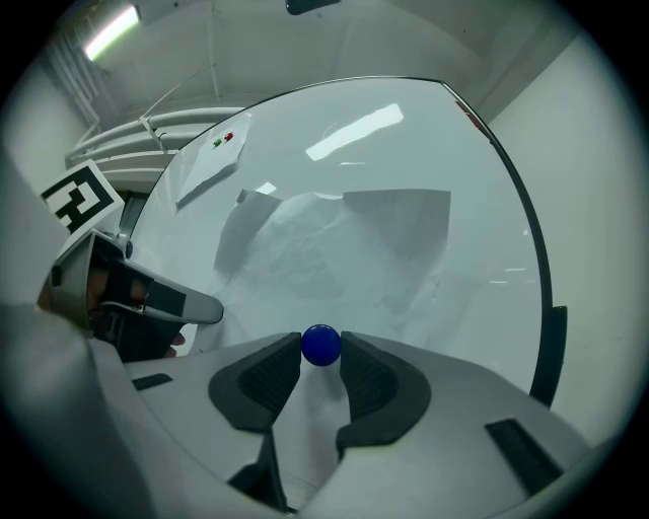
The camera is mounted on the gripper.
Can the camera see the blue magnet right now?
Answer:
yes
